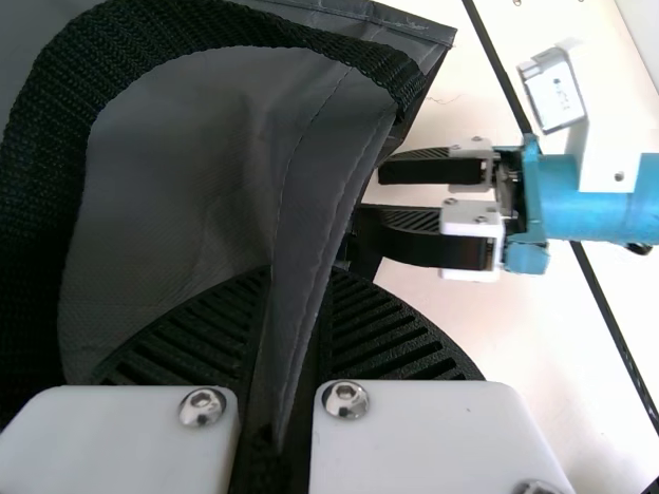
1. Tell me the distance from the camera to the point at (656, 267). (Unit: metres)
About 0.520m.
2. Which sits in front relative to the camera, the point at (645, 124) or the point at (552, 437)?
The point at (552, 437).
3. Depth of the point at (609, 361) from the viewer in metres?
About 0.453m.
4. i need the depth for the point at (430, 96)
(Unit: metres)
About 0.428m.
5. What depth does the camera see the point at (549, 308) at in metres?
About 0.433m.
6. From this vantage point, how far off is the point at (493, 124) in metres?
About 0.456m.
